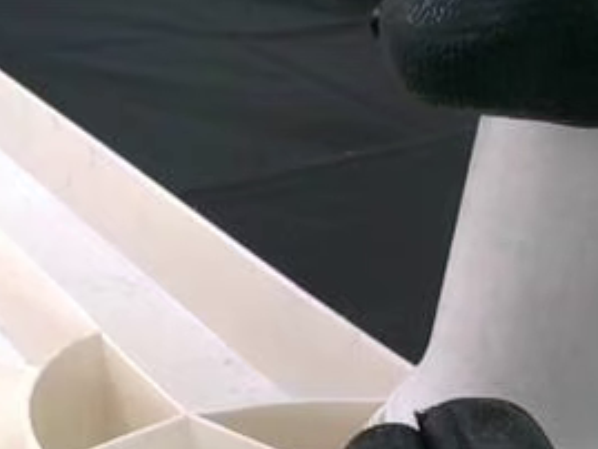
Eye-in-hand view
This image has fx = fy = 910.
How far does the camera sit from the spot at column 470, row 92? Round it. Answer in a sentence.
The spot at column 470, row 92 sits about 4 inches away.
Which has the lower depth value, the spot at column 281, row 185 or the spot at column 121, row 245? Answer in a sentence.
I'd say the spot at column 121, row 245.
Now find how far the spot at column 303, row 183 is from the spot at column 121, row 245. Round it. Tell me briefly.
Around 6 inches.
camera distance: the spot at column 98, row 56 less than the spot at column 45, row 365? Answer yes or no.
no
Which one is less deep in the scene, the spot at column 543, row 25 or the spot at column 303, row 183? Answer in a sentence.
I'd say the spot at column 543, row 25.
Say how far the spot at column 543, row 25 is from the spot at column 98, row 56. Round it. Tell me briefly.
Somewhere around 20 inches.
